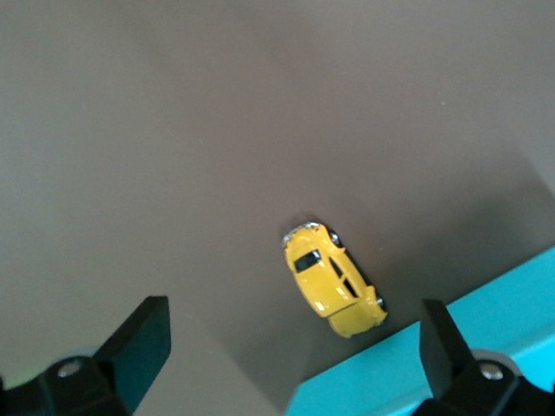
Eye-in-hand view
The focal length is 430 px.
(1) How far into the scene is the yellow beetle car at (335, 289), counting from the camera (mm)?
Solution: 346
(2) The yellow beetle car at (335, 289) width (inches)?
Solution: 1.9
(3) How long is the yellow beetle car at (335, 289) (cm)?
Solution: 10.6
